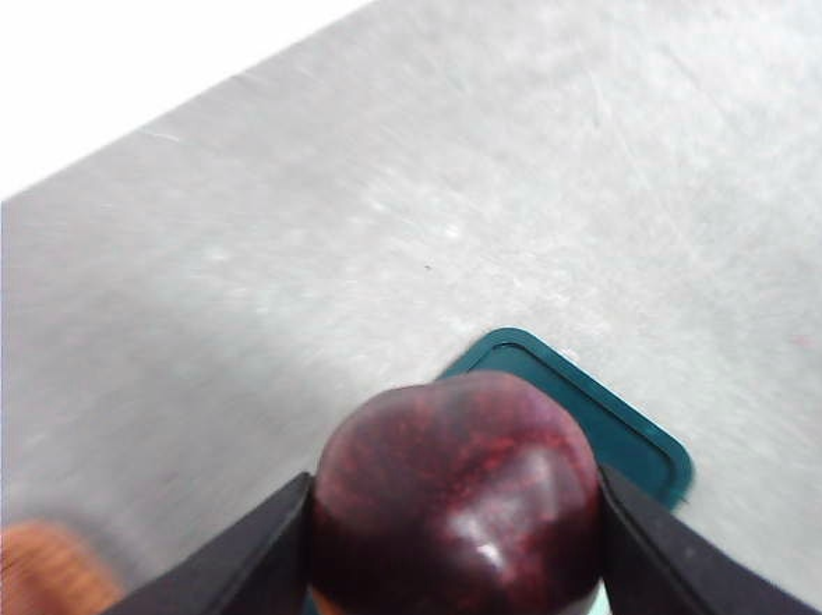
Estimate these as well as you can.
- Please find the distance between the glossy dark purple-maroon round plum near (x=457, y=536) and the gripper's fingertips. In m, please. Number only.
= 0.026
